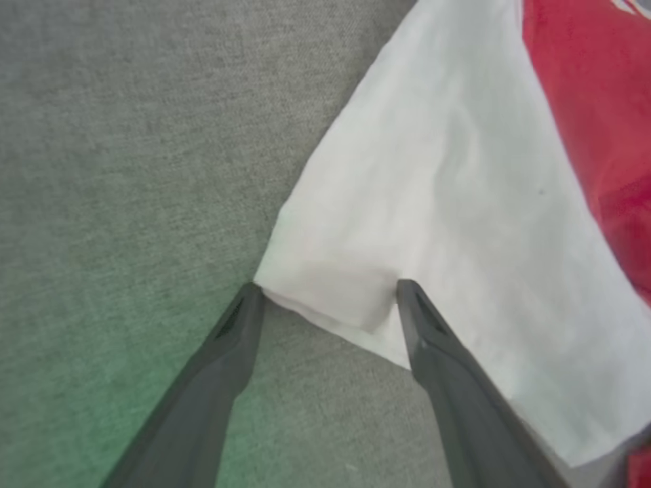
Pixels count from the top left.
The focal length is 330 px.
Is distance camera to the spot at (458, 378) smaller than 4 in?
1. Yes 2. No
1
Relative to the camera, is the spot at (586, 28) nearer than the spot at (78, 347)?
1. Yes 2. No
2
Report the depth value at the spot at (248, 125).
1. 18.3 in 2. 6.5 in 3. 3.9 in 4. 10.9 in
3
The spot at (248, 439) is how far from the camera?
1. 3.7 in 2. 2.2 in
1
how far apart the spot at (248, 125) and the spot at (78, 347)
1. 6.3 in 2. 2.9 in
2
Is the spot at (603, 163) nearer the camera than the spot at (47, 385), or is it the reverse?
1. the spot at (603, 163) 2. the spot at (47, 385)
2
